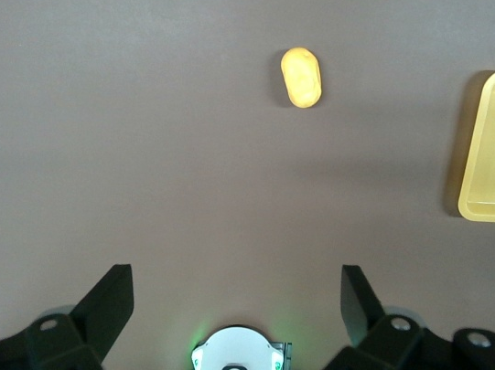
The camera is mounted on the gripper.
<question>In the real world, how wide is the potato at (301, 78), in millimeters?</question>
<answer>59 millimeters wide.</answer>
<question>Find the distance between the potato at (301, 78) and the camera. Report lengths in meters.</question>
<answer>0.537 meters or so.</answer>
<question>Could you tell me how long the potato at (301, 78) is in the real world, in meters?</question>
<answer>It comes to about 0.094 meters.</answer>
